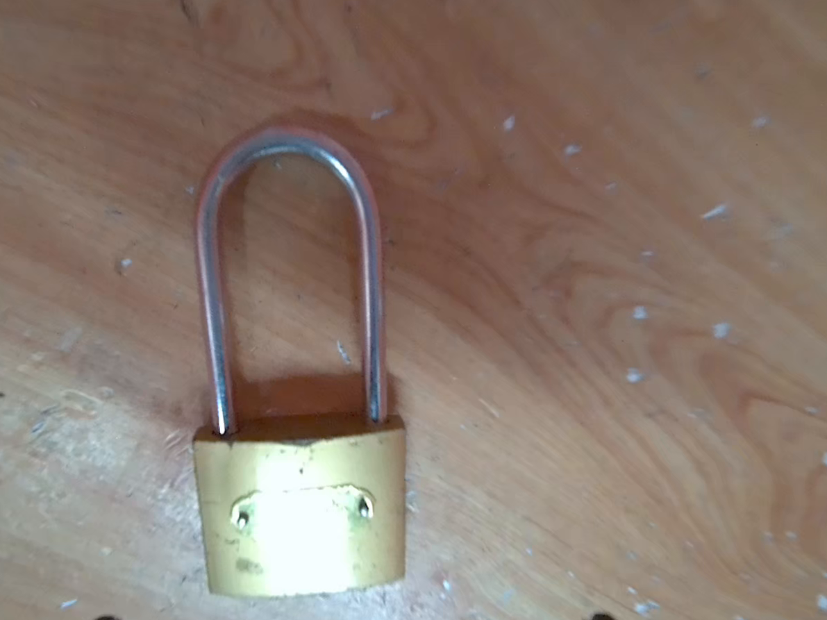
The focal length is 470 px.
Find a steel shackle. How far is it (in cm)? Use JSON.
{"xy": [265, 141], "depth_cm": 11.3}
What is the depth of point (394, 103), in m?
0.118
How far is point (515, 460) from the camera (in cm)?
14.6
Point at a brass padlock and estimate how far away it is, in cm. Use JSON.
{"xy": [303, 480], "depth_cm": 12.5}
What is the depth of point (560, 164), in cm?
12.5
